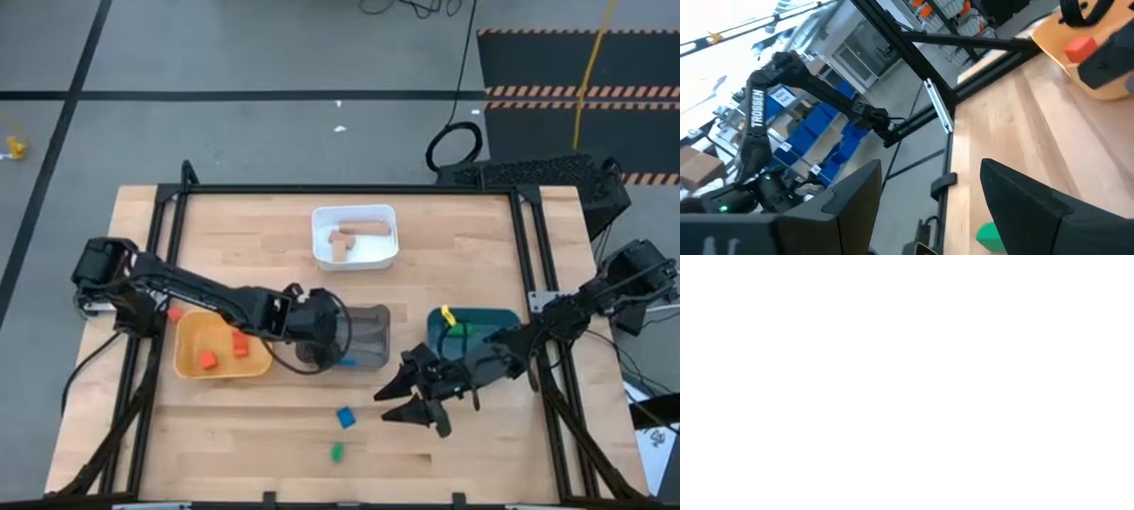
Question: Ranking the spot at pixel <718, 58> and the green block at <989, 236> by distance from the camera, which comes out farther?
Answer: The spot at pixel <718, 58>

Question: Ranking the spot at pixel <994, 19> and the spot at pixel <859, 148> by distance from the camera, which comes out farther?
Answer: The spot at pixel <859, 148>

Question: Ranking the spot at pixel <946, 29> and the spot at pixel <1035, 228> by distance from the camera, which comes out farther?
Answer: The spot at pixel <946, 29>

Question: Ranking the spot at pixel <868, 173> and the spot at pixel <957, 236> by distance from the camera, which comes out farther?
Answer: The spot at pixel <957, 236>

